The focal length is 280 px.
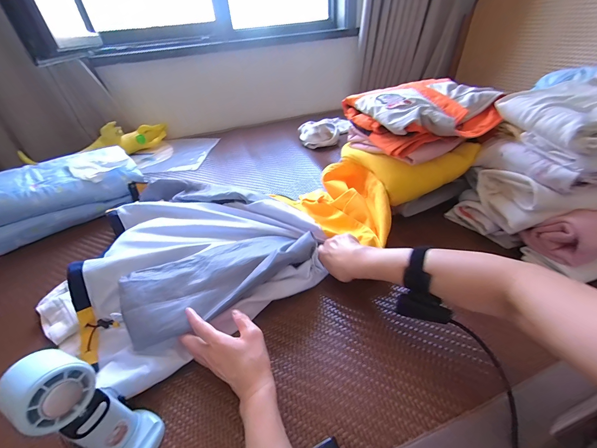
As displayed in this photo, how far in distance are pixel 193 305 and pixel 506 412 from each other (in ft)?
1.43

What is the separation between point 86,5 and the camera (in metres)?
1.61

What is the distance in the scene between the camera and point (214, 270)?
0.47 m

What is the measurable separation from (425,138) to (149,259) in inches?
22.42

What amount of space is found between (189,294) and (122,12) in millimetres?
2021

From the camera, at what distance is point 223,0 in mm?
1179

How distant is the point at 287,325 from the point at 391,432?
196mm

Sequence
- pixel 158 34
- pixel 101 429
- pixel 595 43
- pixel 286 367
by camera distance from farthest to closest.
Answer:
pixel 158 34 > pixel 595 43 > pixel 286 367 > pixel 101 429

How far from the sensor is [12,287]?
56.5cm

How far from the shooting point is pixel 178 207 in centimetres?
65.3

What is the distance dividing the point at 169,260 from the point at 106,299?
0.357 ft

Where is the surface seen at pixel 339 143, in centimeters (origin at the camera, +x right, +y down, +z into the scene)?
(15.9, -31.4, 108.0)

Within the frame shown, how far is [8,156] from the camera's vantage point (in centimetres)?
106.2

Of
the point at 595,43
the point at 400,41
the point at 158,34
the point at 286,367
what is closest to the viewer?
the point at 286,367

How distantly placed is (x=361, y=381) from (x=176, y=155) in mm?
1019

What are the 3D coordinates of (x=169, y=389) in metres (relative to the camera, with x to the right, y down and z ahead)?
(-0.181, 0.232, 0.387)

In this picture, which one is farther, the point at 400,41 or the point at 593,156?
the point at 400,41

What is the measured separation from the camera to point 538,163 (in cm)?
46.4

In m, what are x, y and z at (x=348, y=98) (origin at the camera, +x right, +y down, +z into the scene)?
(0.127, -0.318, 0.697)

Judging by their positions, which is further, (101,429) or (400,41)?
(400,41)

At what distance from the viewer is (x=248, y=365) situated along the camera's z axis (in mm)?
342

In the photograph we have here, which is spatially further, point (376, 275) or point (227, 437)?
point (376, 275)

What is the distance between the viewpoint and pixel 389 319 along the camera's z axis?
1.477ft
